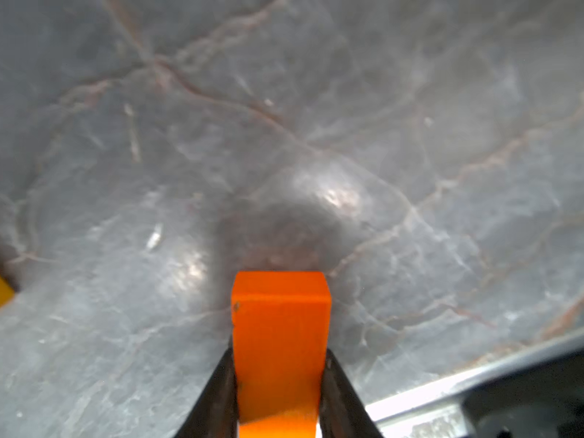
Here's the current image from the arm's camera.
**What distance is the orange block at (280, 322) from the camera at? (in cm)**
7.2 cm

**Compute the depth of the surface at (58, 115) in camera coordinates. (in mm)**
63 mm

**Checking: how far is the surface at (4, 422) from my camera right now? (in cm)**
10.1 cm

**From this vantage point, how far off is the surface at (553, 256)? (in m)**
0.088 m

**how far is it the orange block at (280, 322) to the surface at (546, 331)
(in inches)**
4.2 in

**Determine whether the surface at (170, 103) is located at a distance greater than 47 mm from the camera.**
yes

